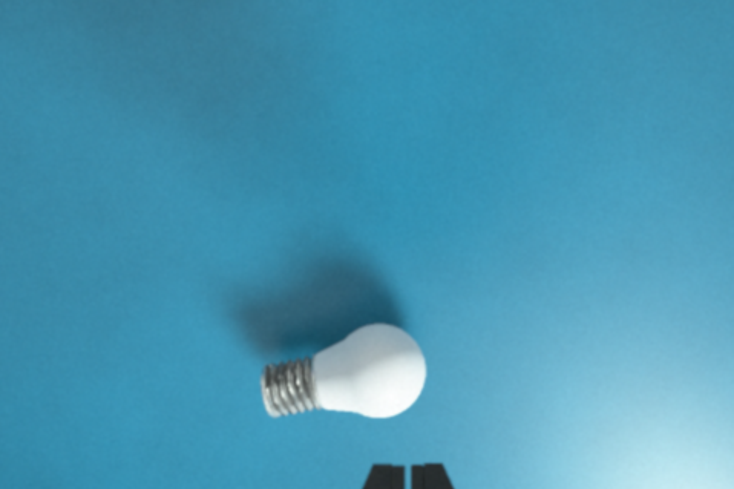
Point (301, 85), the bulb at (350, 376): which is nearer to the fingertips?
bulb at (350, 376)
